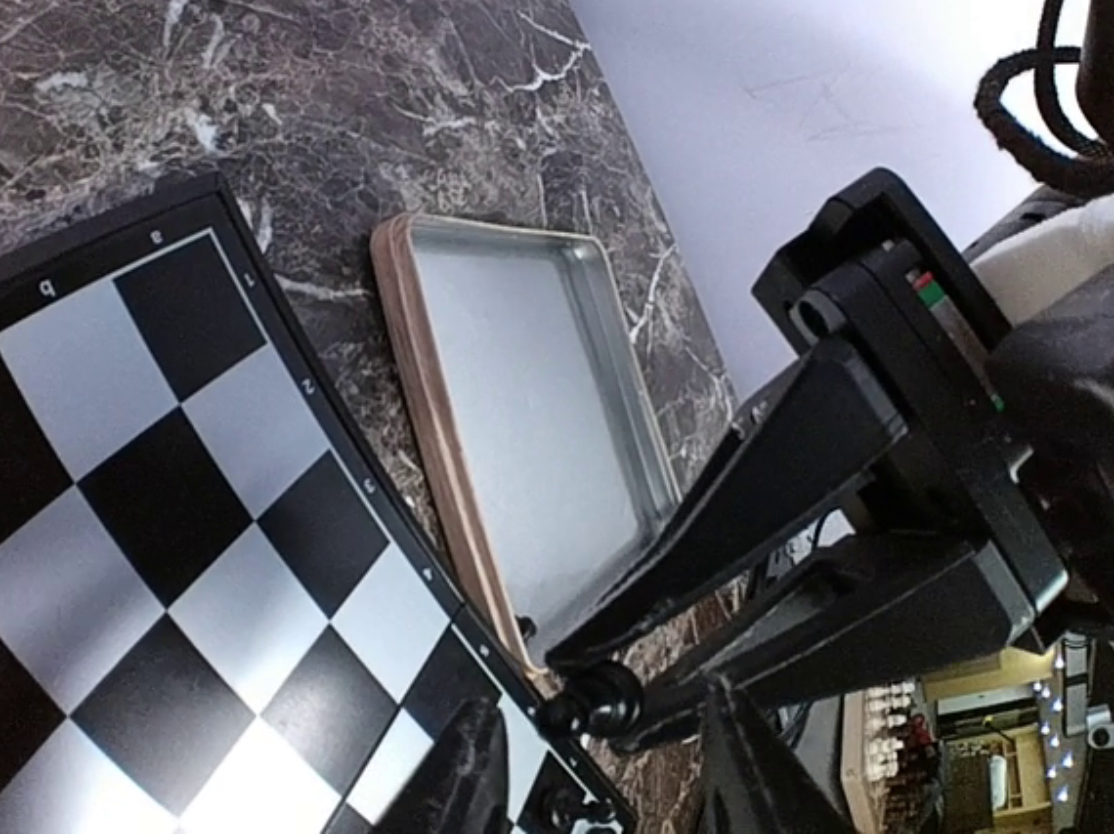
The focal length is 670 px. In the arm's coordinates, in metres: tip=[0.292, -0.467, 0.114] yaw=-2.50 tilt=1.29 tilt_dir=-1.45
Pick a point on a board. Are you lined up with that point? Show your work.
Board: pixel (231, 643)
Spot straight below the gripper: (286, 709)
Error right in the image ≈ -0.017 m
Error up in the image ≈ 0.012 m
Image right, in the arm's axes = (cos(yaw), sin(yaw)) = (cos(-2.50), sin(-2.50)) = (-0.801, -0.598)
Image up, in the arm's axes = (-sin(yaw), cos(yaw)) = (0.598, -0.801)
Move = error right * image right + error up * image up = -0.017 * (-0.801, -0.598) + 0.012 * (0.598, -0.801) = (0.021, 0.001) m
Target = tip + move = (0.292, -0.467) + (0.021, 0.001) = (0.313, -0.466) m
Distance to move = sqrt(0.021^2 + 0.001^2) = 0.021 m
Lined up (within 0.02 m)? 0.021 >= 0.02, so no
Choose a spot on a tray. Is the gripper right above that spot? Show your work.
Tray: pixel (554, 487)
Spot straight below the gripper: (286, 709)
Error right in the image ≈ 0.128 m
Error up in the image ≈ 0.106 m
Image right, in the arm's axes = (cos(yaw), sin(yaw)) = (cos(-2.50), sin(-2.50)) = (-0.801, -0.598)
Image up, in the arm's axes = (-sin(yaw), cos(yaw)) = (0.598, -0.801)
Move = error right * image right + error up * image up = 0.128 * (-0.801, -0.598) + 0.106 * (0.598, -0.801) = (-0.039, -0.161) m
Target = tip + move = (0.292, -0.467) + (-0.039, -0.161) = (0.253, -0.628) m
Distance to move = sqrt((-0.039)^2 + (-0.161)^2) = 0.166 m
Lined up (within 0.02 m)? 0.166 >= 0.02, so no
